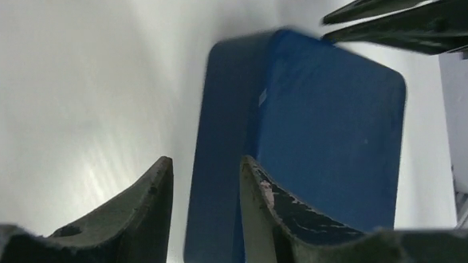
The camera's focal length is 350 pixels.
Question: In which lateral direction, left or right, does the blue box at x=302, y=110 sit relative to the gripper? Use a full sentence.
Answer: To center on the blue box, the arm must translate right.

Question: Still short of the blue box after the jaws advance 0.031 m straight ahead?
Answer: yes

